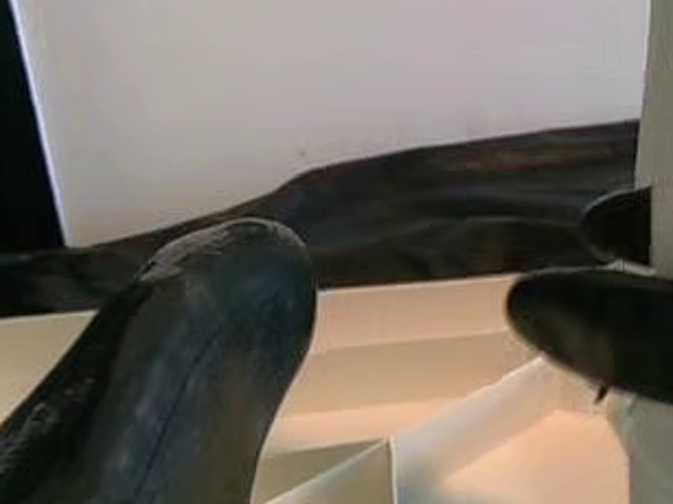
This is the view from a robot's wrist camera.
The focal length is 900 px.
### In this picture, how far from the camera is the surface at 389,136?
26 in

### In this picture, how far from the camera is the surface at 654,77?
6 in

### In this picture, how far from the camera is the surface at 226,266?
3 in

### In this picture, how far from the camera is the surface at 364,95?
26 in

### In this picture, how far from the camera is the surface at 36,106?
24 in

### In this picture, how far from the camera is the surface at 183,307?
3 in

